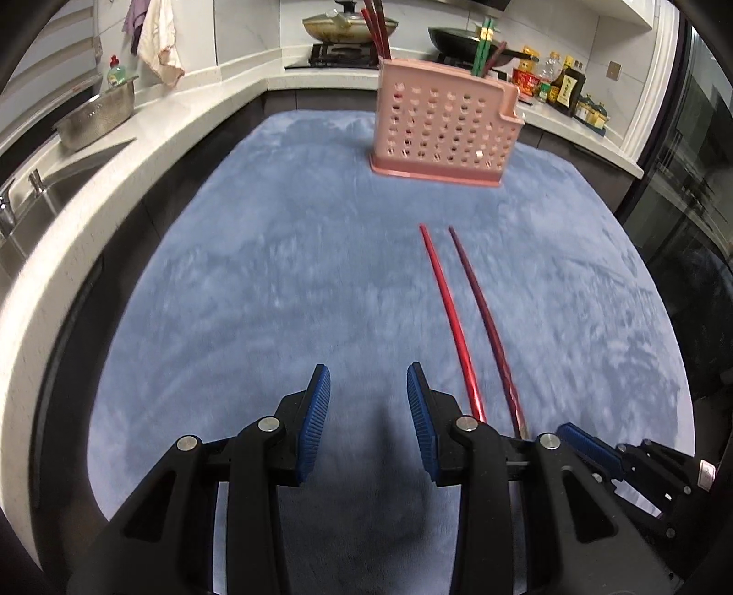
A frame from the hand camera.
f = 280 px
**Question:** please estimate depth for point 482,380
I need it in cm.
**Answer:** 18.8 centimeters

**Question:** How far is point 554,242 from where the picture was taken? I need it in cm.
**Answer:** 29.1 centimeters

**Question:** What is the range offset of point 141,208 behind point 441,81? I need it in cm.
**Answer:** 4.3 centimeters

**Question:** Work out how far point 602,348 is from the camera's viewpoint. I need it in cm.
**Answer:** 20.7 centimeters

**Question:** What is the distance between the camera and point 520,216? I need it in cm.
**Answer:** 31.1 centimeters

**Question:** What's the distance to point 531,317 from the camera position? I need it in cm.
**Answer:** 22.4 centimeters

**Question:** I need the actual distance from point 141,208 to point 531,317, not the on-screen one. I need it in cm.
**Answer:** 46.7 centimeters

